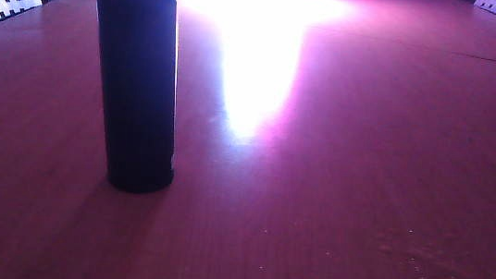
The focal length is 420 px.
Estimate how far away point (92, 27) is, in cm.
84.9
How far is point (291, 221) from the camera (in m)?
0.34
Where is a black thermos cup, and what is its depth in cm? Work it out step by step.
Pixel: (137, 6)
Endpoints: (101, 69), (175, 69)
Apparent span = 175 - 101 = 74 px
Actual span ≈ 5.7 cm
Depth = focal length · actual span / apparent span = 420 · 5.7 / 74 = 32.4 cm
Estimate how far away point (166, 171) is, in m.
0.37
